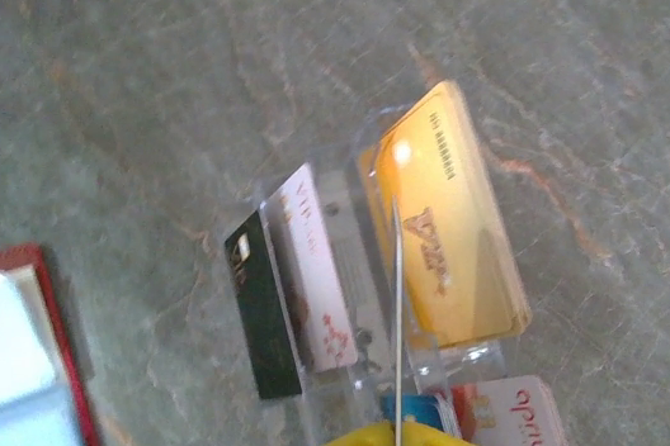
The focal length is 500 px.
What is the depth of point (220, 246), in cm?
26.7
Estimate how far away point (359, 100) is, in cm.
29.2
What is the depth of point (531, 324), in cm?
28.2
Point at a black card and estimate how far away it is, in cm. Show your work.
Location: (263, 311)
Edge pixels: (243, 224), (282, 395)
Size in the image = √((282 - 243)² + (395 - 224)²) = 175 px
Physical size ≈ 8.3 cm
Distance = focal length × physical size / size in the image = 500 × 8.3 / 175 = 23.7 cm
